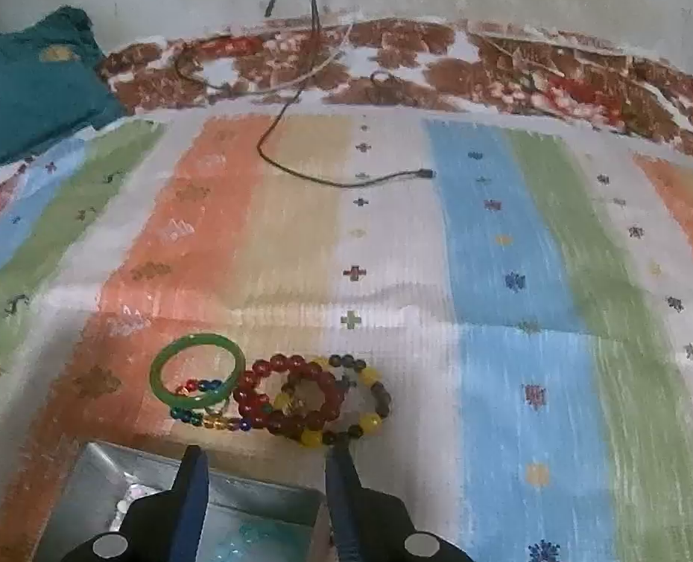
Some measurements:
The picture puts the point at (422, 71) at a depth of 740mm.
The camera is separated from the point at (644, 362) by 325mm.
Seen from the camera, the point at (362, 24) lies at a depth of 834mm.
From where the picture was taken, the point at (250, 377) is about 321mm away.
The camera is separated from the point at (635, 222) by 469mm.
